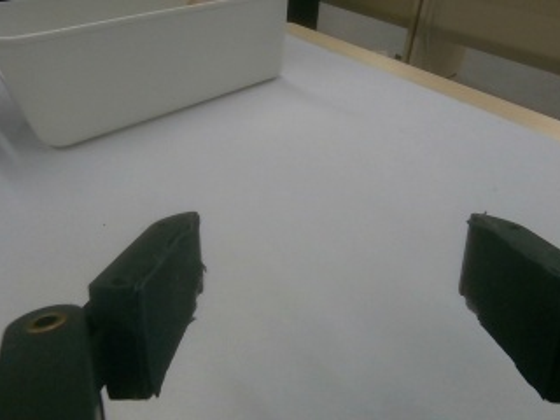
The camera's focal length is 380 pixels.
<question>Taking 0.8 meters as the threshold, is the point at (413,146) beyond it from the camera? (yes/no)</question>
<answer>No</answer>
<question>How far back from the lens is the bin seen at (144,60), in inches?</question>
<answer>13.0 inches</answer>
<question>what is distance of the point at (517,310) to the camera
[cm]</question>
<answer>7.6 centimeters</answer>
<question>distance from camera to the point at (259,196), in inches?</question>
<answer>11.4 inches</answer>
